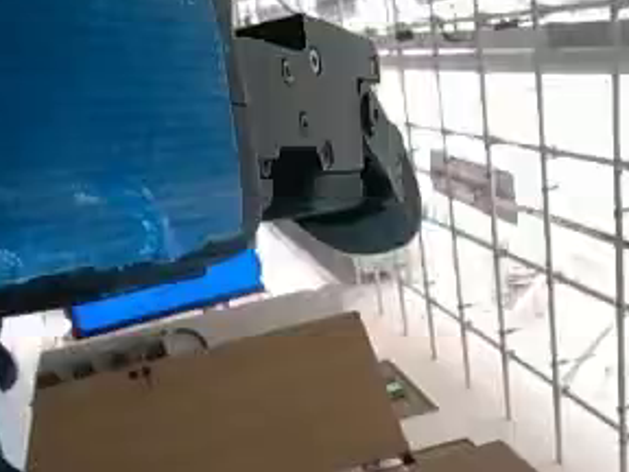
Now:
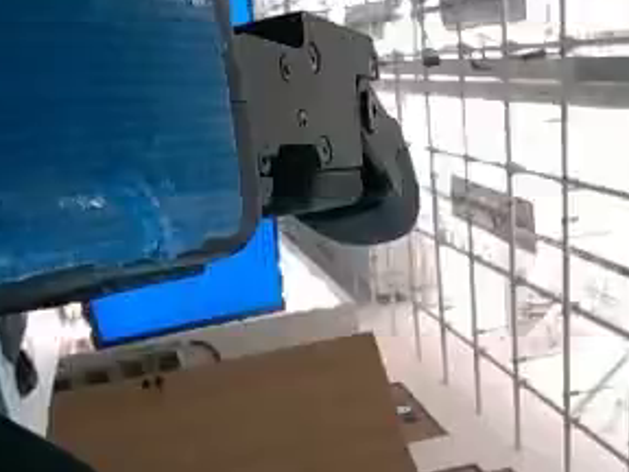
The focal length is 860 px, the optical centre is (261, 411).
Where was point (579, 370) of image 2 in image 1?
[566, 339]
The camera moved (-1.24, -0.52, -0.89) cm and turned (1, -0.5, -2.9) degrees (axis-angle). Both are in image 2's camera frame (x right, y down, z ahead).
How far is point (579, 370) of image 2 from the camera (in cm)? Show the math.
Same point in image 1: (566, 339)
Lens distortion: small
With the camera's turn undone = (566, 339) rotated by (-1, 0.5, 2.9) degrees = (577, 370)
Parallax in x = 577 - 579 = -2 px, too small to triangulate
Depth: about 388.4 cm
